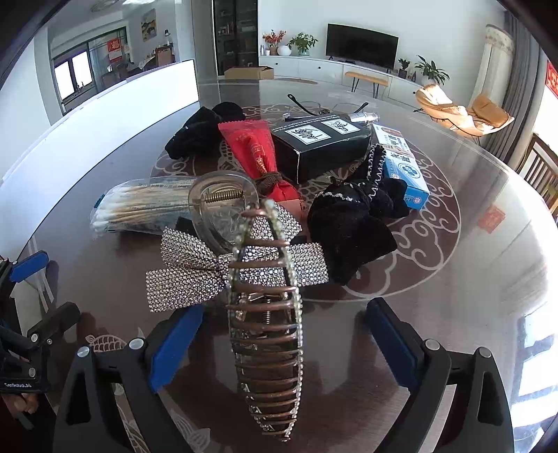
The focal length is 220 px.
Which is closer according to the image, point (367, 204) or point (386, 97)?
point (367, 204)

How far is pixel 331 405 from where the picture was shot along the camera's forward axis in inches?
3.30

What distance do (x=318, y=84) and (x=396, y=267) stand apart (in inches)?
114.92

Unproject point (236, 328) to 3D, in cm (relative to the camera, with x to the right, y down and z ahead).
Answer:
(-1.6, 3.1, 7.0)

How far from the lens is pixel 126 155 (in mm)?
234

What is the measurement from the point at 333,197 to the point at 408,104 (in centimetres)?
274.9

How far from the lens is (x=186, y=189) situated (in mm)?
152

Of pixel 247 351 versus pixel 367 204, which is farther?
pixel 367 204

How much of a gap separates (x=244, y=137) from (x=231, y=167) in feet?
0.222

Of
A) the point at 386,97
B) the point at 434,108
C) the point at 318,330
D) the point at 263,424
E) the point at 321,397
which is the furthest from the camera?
the point at 386,97

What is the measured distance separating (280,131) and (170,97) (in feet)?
0.938

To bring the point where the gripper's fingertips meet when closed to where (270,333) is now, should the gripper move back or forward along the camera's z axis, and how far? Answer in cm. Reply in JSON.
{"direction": "back", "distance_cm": 5.9}

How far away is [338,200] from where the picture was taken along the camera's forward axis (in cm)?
12.5

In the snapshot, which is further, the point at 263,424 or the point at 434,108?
the point at 434,108

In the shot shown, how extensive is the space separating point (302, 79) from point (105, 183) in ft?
9.646

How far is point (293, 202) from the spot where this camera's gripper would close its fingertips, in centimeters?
6.1

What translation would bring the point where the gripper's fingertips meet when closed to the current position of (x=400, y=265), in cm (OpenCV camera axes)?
(8.1, -1.9, 0.5)

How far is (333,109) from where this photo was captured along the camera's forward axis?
315mm

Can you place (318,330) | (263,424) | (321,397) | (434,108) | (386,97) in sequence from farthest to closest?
(386,97), (434,108), (318,330), (321,397), (263,424)

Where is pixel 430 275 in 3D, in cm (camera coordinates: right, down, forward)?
(10.8, 2.5, 12.9)

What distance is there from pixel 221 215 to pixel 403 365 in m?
0.101

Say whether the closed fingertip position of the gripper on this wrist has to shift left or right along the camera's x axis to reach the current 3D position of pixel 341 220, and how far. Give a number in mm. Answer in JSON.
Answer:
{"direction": "right", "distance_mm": 33}

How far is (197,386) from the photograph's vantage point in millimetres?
87

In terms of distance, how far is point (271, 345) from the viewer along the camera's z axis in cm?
7.1

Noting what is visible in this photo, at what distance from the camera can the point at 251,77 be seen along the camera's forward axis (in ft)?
7.332

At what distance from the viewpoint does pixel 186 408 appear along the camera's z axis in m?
0.078

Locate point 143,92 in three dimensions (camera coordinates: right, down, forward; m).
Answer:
(-0.230, -0.245, 0.234)
